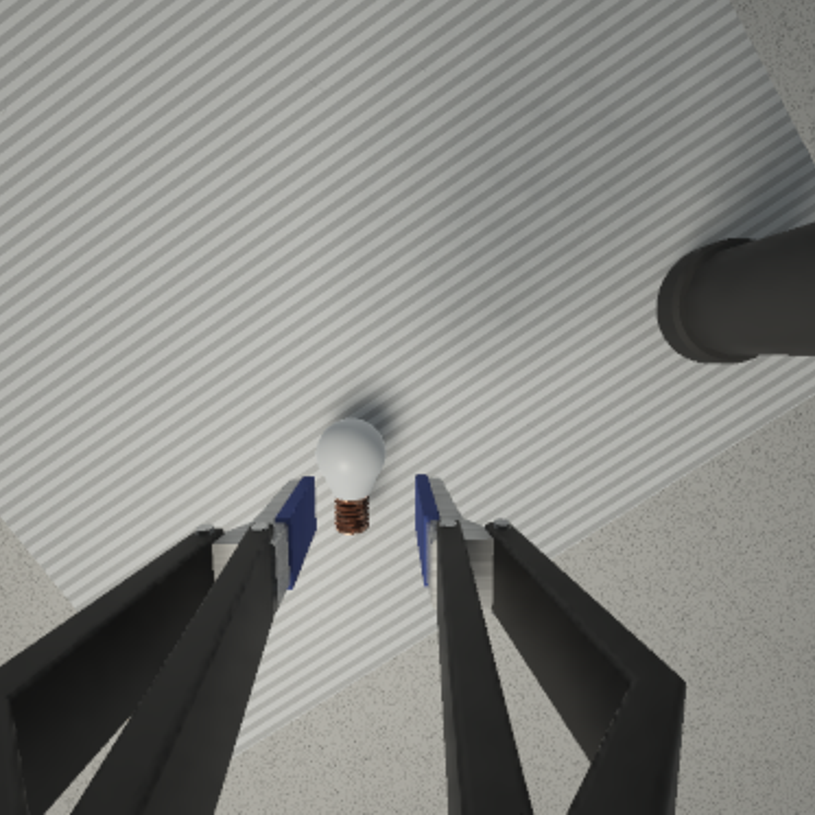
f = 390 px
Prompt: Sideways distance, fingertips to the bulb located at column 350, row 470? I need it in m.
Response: left 0.016 m

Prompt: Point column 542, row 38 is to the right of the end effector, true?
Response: yes

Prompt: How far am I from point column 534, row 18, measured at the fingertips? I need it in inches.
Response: 13.8 in

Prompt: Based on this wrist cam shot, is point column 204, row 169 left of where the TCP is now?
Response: yes

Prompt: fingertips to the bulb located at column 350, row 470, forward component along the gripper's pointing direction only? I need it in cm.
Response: 10.0 cm

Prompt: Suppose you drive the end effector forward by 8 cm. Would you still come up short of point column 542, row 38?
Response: yes

